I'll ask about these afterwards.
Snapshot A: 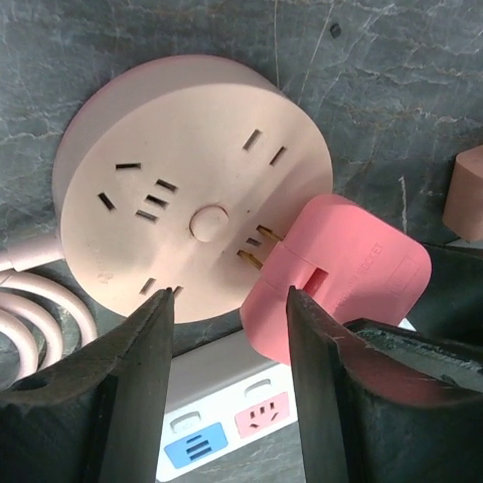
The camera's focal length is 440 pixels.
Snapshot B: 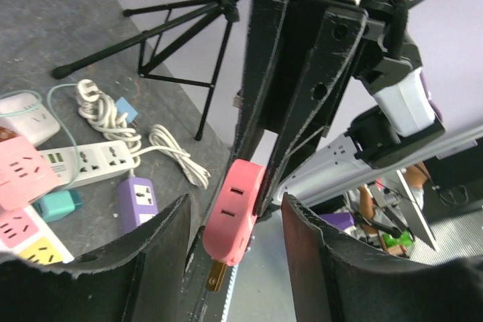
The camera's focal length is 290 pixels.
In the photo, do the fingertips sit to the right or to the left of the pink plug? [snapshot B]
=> Right
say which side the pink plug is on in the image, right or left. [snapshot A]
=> Right
